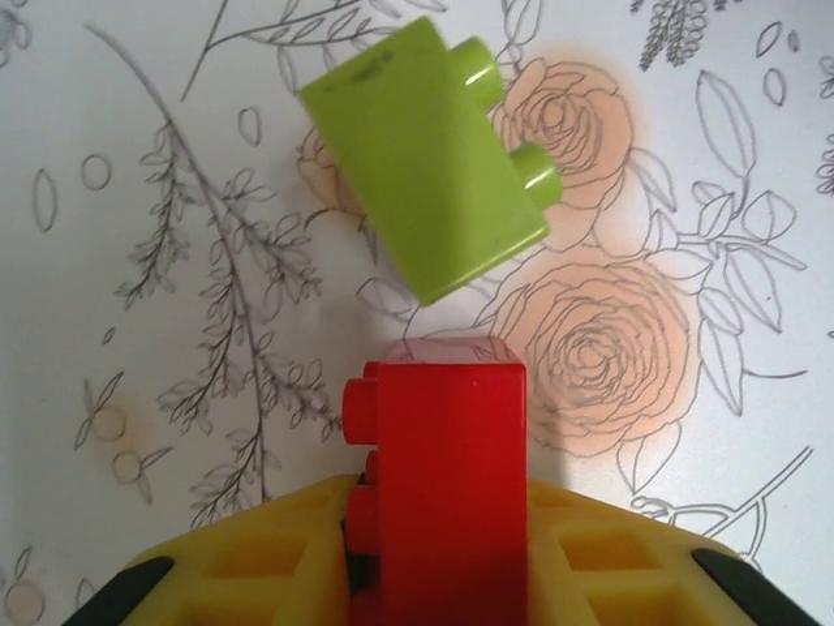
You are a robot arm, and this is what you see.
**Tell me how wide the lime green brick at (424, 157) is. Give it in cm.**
1.9 cm or so.

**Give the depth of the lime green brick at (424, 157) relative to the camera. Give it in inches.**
About 2.5 in from the camera.

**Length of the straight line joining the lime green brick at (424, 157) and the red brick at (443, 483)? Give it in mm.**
The distance is about 41 mm.

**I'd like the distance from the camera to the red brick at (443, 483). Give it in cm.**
It's 6.5 cm away.

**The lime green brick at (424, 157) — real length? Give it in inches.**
Looks like 1.2 in.

